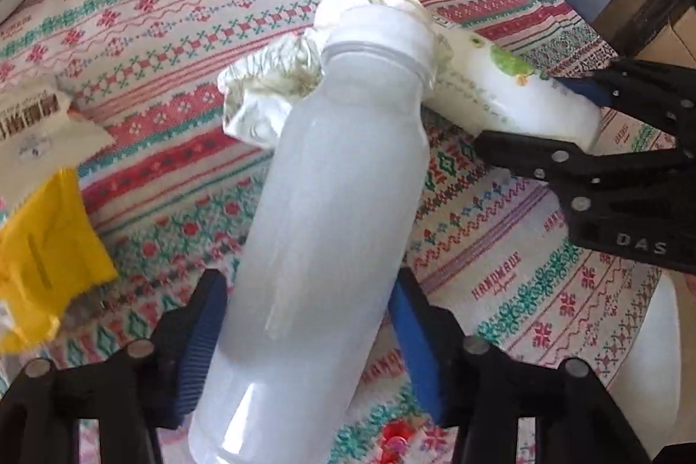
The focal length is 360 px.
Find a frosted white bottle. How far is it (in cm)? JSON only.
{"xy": [326, 244], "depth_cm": 9.0}
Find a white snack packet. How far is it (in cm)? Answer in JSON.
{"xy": [24, 129], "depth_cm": 13.2}
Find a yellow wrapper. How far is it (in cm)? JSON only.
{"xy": [14, 292], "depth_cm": 9.5}
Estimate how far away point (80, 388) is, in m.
0.062
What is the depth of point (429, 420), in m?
0.137
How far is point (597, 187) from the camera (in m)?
0.107
